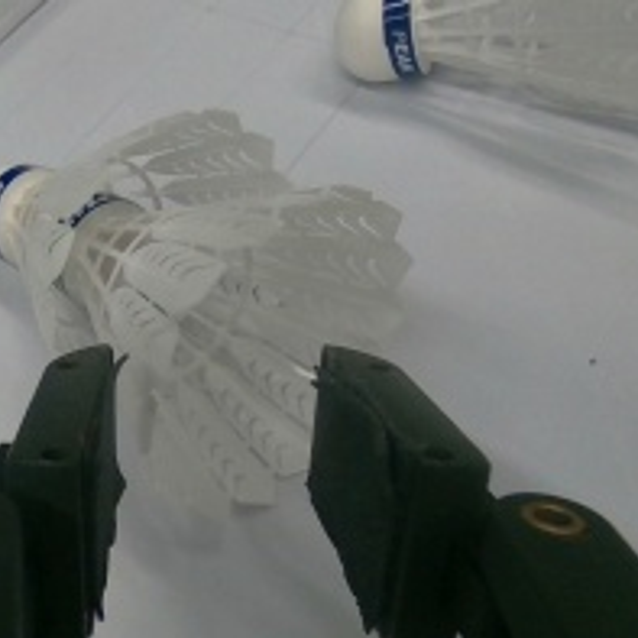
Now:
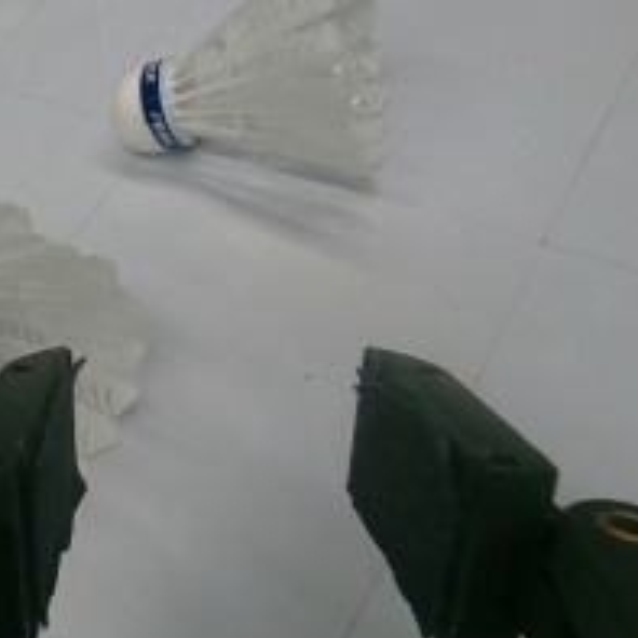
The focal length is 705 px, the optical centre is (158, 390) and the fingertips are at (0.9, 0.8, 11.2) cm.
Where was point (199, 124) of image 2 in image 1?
[451, 48]
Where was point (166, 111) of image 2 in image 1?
[414, 31]
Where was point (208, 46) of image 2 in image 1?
out of view
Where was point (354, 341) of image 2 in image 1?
out of view
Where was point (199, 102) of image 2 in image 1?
[461, 19]
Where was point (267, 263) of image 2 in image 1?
[529, 221]
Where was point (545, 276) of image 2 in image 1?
out of view
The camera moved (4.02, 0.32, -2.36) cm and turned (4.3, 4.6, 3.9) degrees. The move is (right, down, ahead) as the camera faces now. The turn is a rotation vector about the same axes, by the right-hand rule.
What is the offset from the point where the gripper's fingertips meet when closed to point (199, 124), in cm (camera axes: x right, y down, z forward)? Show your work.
Match in image 1: (451, 48)
Lens distortion: small
Without the rotation = (451, 48) rotated by (-4.3, -4.6, -3.9) degrees = (358, 104)
Shift in x = 358 - 199 = 159 px
Pixels from centre = 358 - 158 = 200 px
Depth = (focal length * move right - pixels from centre * move ahead) / shift = (705 * 4.02 - 200 * (-2.36)) / 159 = (2834.1 - (-472)) / 159 = 3306.1 / 159 = 20.8 cm
Right of the camera = (x - centre x) * depth / focal length = (199 - 158) * 20.8 / 705 = 1.2 cm
Down from the camera = (y - centre y) * depth / focal length = (124 - 390) * 20.8 / 705 = -7.8 cm
Offset = (right, down, depth) - fingertips = (1.2, -7.8, 20.8) - (0.9, 0.8, 11.2) = (0.3, -8.6, 9.6) cm
Is that point where the fingertips would close? no
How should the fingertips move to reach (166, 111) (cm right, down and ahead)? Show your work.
Match in image 1: (414, 31)
Lens distortion: small
Without the rotation = (414, 31) rotated by (-4.3, -4.6, -3.9) degrees = (323, 89)
Shift in x = 323 - 166 = 157 px
Pixels from centre = 323 - 158 = 165 px
Depth = (focal length * move right - pixels from centre * move ahead) / shift = (705 * 4.02 - 165 * (-2.36)) / 157 = (2834.1 - (-389.4)) / 157 = 3223.5 / 157 = 20.5 cm
Right of the camera = (x - centre x) * depth / focal length = (166 - 158) * 20.5 / 705 = 0.2 cm
Down from the camera = (y - centre y) * depth / focal length = (111 - 390) * 20.5 / 705 = -8.1 cm
Offset = (right, down, depth) - fingertips = (0.2, -8.1, 20.5) - (0.9, 0.8, 11.2) = (-0.7, -8.9, 9.3) cm
Is that point where the fingertips would close? no
